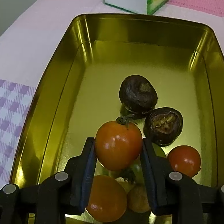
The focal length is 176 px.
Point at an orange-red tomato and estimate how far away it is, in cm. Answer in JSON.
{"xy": [119, 144], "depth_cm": 10.4}
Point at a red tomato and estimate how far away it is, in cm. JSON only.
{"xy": [184, 161], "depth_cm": 12.8}
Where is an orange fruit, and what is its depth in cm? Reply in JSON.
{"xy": [106, 199], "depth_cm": 11.2}
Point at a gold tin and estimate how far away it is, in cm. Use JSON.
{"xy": [143, 29], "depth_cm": 21.1}
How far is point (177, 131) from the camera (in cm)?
15.2
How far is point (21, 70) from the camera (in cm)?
22.2
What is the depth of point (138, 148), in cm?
10.8
